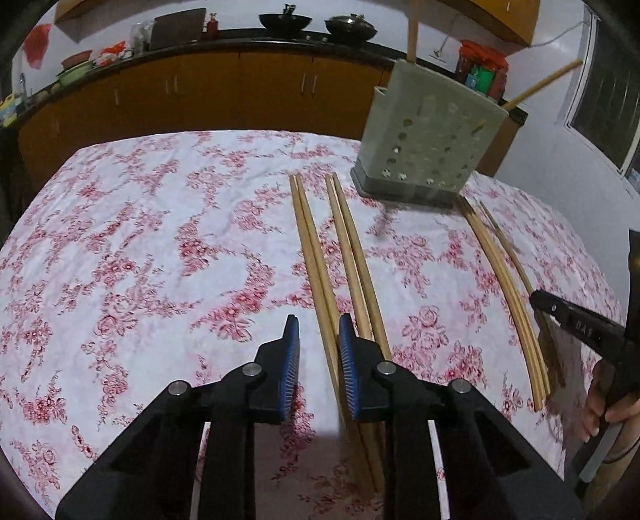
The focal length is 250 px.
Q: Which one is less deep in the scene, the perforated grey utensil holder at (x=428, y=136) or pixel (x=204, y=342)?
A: Pixel (x=204, y=342)
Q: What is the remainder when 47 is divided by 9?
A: The remainder is 2.
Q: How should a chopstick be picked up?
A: Grip gently around its middle
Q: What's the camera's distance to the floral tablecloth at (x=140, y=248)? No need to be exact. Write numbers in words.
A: Sixteen centimetres
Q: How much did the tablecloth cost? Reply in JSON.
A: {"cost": null, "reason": "can't tell from the photo"}
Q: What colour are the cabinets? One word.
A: Brown
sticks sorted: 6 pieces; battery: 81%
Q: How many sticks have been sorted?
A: 6 pieces
